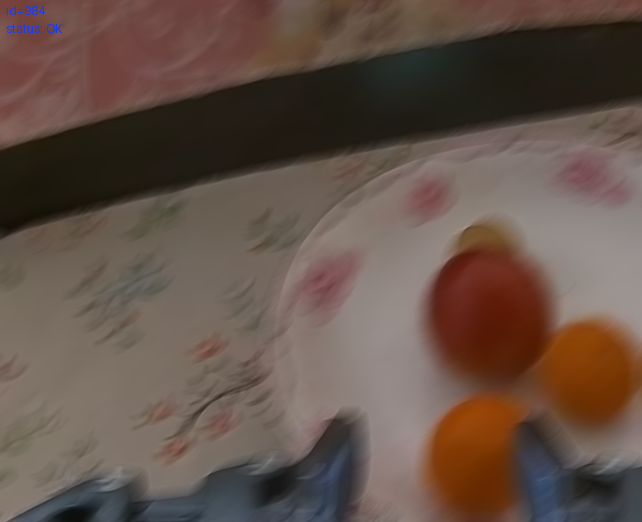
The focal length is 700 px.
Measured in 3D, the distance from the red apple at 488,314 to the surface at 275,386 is 0.067 metres.
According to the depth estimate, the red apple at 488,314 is 0.206 metres from the camera.
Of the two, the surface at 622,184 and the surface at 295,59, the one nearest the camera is the surface at 622,184.
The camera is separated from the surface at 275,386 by 0.205 metres.
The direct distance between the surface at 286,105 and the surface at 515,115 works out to 0.111 metres.
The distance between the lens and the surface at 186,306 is 0.285 metres.
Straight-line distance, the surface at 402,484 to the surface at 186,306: 0.129 metres.
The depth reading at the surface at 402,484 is 0.193 metres.
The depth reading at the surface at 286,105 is 0.320 metres.
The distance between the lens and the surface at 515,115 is 0.329 metres.
